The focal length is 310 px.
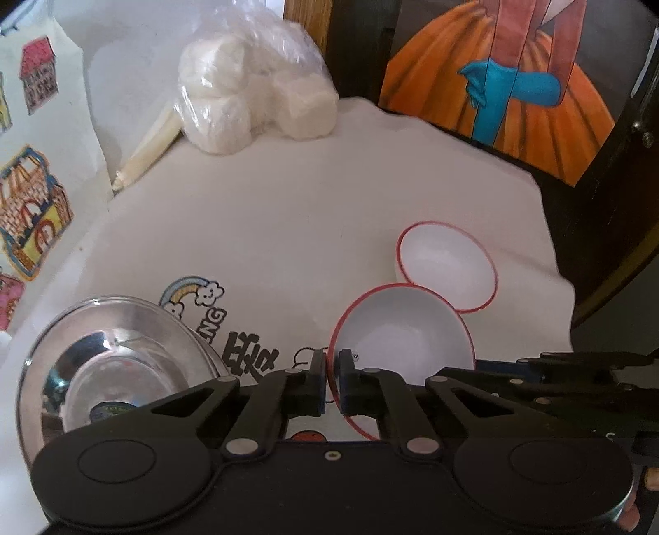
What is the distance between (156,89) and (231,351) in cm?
31.5

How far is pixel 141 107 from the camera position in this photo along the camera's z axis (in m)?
0.26

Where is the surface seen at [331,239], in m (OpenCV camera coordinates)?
(-0.001, -0.040, 0.274)

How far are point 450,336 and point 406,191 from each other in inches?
8.16

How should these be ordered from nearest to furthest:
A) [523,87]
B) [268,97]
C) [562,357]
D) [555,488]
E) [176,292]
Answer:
1. [555,488]
2. [562,357]
3. [176,292]
4. [268,97]
5. [523,87]

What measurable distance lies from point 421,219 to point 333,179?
0.10m

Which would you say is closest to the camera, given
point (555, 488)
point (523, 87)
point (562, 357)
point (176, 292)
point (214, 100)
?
point (555, 488)

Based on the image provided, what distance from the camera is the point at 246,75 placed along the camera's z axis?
26.6 centimetres

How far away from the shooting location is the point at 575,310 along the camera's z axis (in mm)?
738

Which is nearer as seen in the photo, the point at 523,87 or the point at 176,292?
the point at 176,292

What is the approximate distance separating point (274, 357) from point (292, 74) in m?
0.29

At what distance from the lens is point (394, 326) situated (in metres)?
0.18

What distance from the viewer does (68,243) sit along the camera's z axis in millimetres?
217

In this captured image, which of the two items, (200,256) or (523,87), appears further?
(523,87)

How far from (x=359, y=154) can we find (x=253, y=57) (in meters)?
0.18

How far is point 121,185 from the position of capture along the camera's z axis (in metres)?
0.26

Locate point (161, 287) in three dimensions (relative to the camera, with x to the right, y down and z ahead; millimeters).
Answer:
(-137, 3, 221)

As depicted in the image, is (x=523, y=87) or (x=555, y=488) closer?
(x=555, y=488)

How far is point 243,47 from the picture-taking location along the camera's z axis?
0.24 m

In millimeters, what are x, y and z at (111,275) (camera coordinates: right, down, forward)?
(-190, -7, 215)

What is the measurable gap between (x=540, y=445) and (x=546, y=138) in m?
0.83

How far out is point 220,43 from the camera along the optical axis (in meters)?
0.22

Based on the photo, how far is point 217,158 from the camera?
0.32 metres
